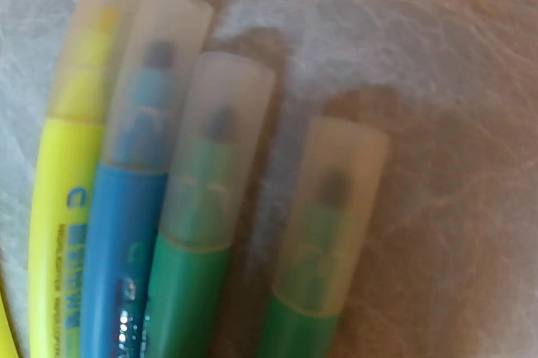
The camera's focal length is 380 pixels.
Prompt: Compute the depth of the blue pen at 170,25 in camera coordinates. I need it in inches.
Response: The camera is 2.6 in from the blue pen at 170,25.

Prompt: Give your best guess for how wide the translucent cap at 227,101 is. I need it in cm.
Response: 1.5 cm

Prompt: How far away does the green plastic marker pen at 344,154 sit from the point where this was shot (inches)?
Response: Somewhere near 2.6 in.

